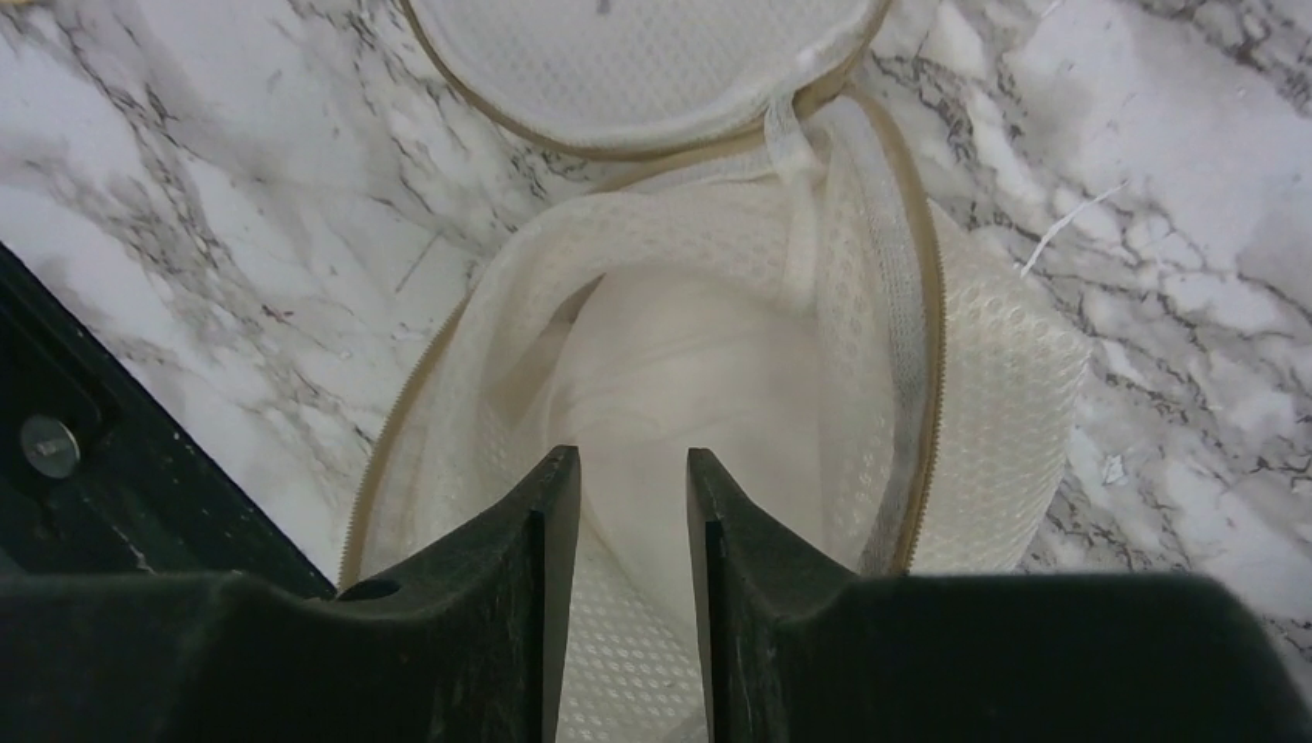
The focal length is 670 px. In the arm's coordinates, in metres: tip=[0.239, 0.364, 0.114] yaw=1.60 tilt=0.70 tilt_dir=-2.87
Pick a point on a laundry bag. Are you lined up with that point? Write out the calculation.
Laundry bag: at (904, 341)
Where the gripper would land if lowered straight down: (676, 394)
Offset right in the picture ~ 0.058 m
Offset up in the picture ~ 0.026 m
Picture right, in the arm's axes = (cos(yaw), sin(yaw)) = (cos(1.60), sin(1.60)) = (-0.029, 1.000)
Picture up, in the arm's axes = (-sin(yaw), cos(yaw)) = (-1.000, -0.029)
Move = offset right * picture right + offset up * picture up = 0.058 * (-0.029, 1.000) + 0.026 * (-1.000, -0.029) = (-0.028, 0.057) m
New position = tip + move = (0.239, 0.364) + (-0.028, 0.057) = (0.211, 0.421) m
Distance to move = sqrt((-0.028)**2 + 0.057**2) = 0.064 m
Lined up (within 0.02 m)? 0.064 >= 0.02, so no
